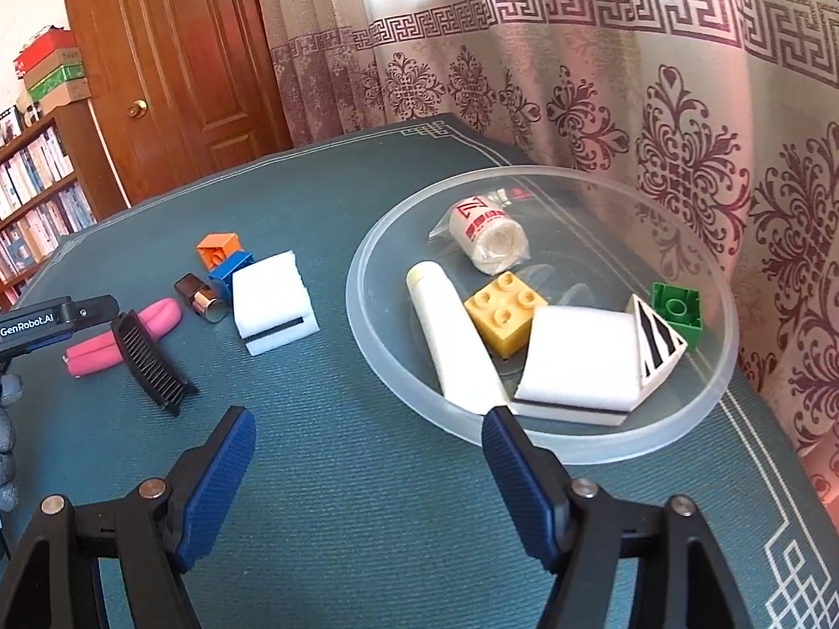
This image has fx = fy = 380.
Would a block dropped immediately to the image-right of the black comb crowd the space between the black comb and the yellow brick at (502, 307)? yes
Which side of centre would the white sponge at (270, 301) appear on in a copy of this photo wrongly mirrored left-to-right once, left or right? right
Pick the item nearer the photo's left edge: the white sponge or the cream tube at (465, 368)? the white sponge
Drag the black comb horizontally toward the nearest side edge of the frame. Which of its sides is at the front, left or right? left
